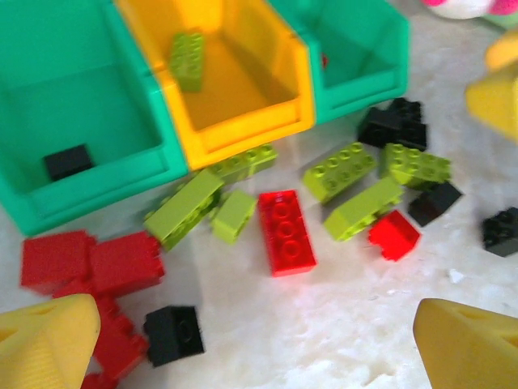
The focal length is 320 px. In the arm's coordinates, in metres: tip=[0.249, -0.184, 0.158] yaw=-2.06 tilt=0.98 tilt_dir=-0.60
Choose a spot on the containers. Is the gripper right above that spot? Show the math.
Containers: at (244, 134)
Going straight down, the gripper lands at: (221, 350)
Error right in the image ≈ 0.005 m
Error up in the image ≈ 0.158 m
Image right, in the arm's axes = (cos(yaw), sin(yaw)) = (cos(-2.06), sin(-2.06)) = (-0.470, -0.883)
Image up, in the arm's axes = (-sin(yaw), cos(yaw)) = (0.883, -0.470)
Move = error right × image right + error up × image up = 0.005 × (-0.470, -0.883) + 0.158 × (0.883, -0.470) = (0.137, -0.079) m
New position = tip + move = (0.249, -0.184) + (0.137, -0.079) = (0.386, -0.263) m
Distance to move = √(0.137² + (-0.079)²) = 0.158 m
Lined up (within 0.02 m)? 0.158 ≥ 0.02, so no
